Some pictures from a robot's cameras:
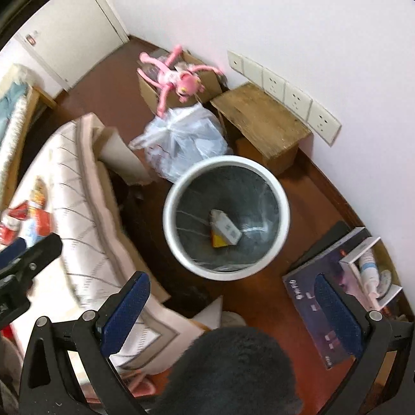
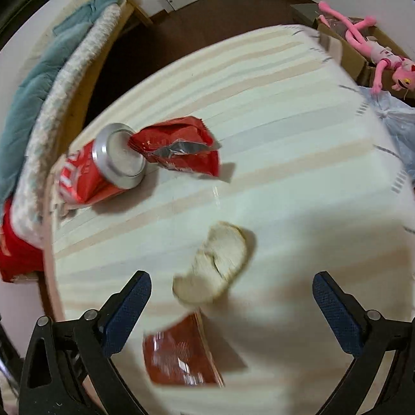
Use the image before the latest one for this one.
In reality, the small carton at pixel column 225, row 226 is 0.08 meters wide.
